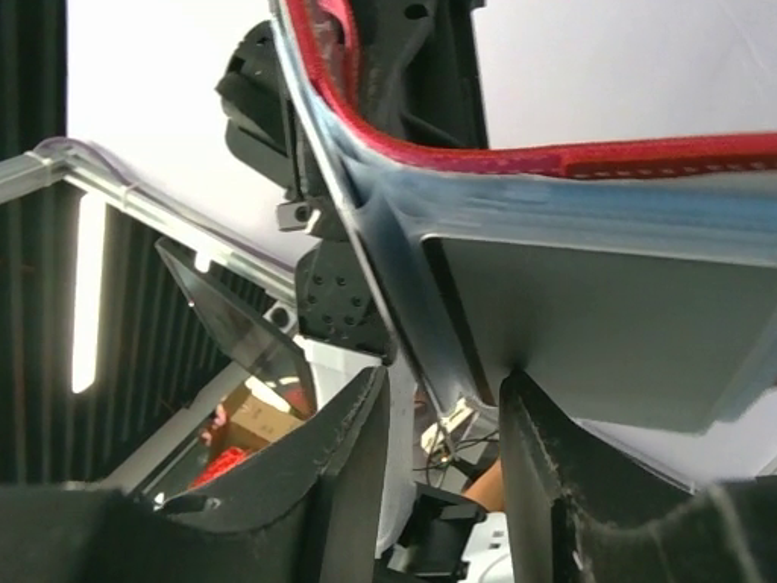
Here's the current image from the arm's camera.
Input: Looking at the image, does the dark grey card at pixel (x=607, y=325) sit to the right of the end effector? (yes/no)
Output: Yes.
